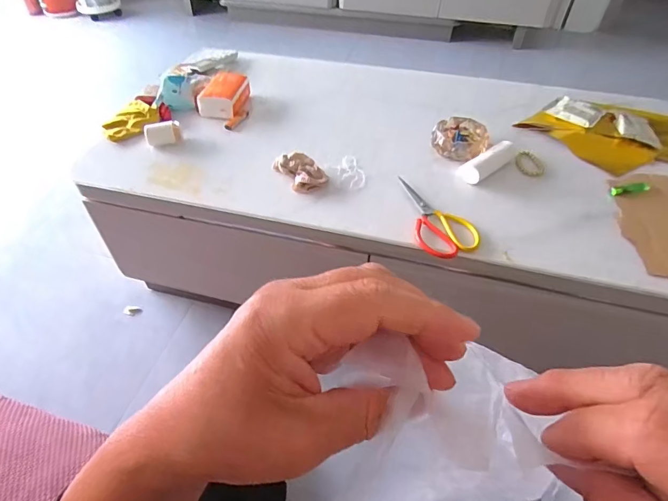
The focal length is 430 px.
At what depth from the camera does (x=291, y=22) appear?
2.494 metres

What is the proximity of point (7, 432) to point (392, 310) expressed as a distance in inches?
25.04

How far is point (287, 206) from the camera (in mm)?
855

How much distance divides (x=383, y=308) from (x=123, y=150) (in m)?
1.005

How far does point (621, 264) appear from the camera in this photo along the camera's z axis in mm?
761

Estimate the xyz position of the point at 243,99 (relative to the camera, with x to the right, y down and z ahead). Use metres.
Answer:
(-0.230, -0.382, 1.070)

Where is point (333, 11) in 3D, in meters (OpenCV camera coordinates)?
(-0.010, -1.349, 2.419)

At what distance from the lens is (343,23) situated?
2453mm

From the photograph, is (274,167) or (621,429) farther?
(274,167)

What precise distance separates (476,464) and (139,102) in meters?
1.050

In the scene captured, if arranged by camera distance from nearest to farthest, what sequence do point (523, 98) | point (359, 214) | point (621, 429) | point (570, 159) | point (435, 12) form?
point (621, 429) < point (359, 214) < point (570, 159) < point (523, 98) < point (435, 12)

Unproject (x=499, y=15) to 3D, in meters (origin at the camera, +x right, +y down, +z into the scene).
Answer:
(0.902, -1.289, 2.386)

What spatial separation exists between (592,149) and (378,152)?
0.488 metres

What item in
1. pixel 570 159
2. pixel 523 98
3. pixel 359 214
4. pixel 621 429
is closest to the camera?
pixel 621 429

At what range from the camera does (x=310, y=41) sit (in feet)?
8.319

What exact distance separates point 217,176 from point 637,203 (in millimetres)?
848

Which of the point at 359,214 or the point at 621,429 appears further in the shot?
the point at 359,214

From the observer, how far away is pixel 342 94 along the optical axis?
1.198 meters

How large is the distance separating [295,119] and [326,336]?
98.4 centimetres

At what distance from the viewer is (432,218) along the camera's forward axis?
0.808 m

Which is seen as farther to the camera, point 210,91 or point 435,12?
point 435,12

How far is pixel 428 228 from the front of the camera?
2.605 feet

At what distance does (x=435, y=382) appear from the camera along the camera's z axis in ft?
0.608
